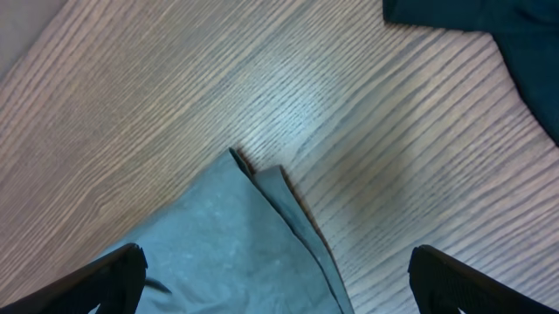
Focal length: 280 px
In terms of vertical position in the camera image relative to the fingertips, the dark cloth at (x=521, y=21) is further up.
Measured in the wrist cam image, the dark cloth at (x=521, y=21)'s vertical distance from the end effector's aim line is 75 millimeters up.
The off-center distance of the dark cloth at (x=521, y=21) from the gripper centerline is 180 millimeters right.
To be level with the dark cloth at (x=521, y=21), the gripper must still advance 160 millimeters.
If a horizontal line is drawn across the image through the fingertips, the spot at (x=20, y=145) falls above it.
